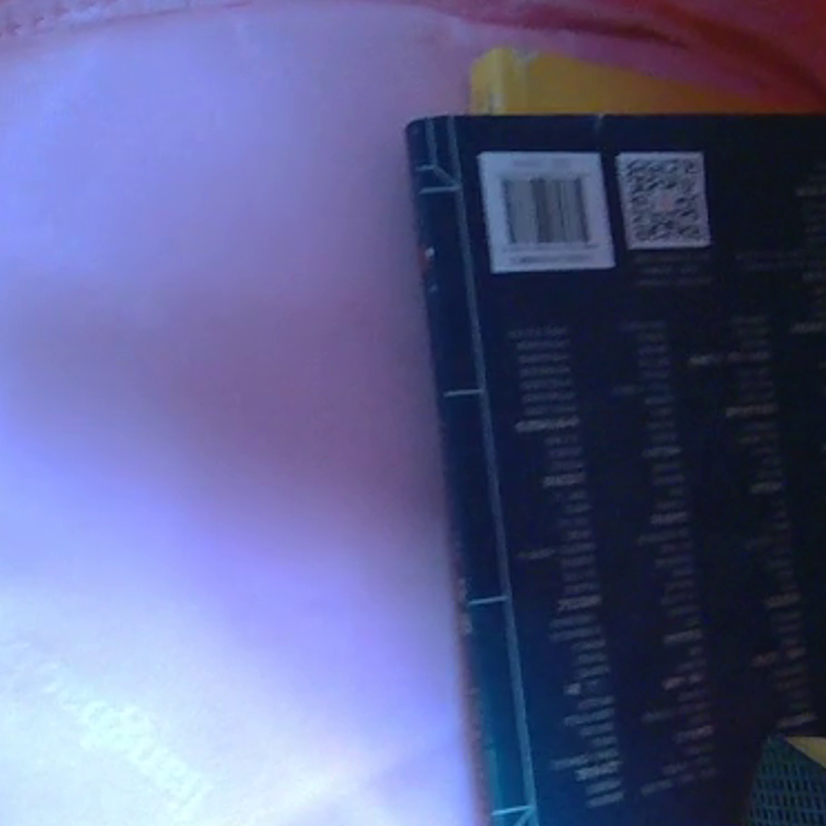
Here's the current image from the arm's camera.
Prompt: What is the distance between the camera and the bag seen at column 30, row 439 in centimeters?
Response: around 20.9 cm

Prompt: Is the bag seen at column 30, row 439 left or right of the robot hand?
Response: left

